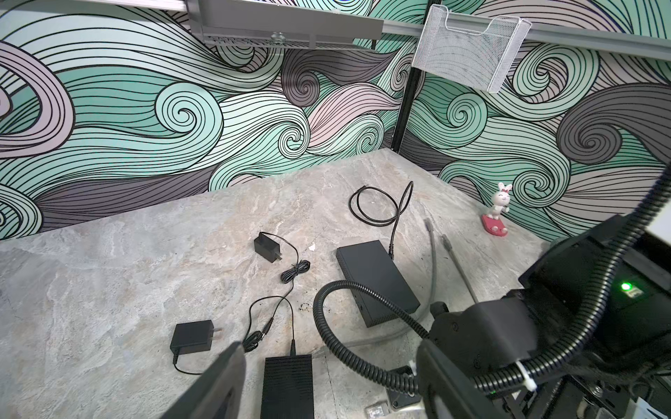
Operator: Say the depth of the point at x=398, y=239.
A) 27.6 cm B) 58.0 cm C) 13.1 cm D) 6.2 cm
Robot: B
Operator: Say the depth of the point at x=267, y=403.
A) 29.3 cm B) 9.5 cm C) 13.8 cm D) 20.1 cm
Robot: A
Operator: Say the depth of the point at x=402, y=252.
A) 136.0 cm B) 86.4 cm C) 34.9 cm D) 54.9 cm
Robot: D
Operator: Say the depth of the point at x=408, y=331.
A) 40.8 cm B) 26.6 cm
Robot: A
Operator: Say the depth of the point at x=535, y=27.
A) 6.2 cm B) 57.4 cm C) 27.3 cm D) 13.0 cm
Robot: B
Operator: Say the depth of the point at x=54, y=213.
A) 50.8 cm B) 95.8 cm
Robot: A
